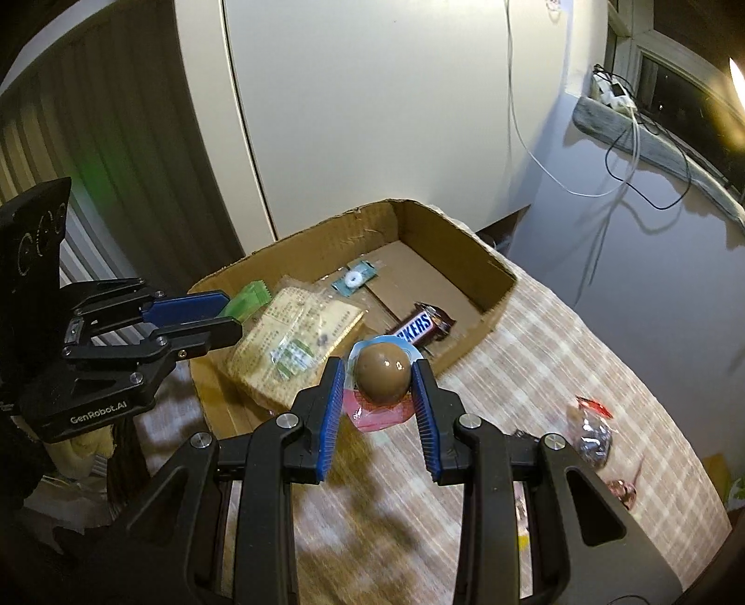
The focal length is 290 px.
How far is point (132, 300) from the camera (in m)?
0.13
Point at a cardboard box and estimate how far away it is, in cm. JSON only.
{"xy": [423, 259], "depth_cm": 32.2}
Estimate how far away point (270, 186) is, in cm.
26.3
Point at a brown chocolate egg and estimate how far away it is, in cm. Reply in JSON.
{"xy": [384, 366], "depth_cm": 11.5}
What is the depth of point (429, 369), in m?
0.11
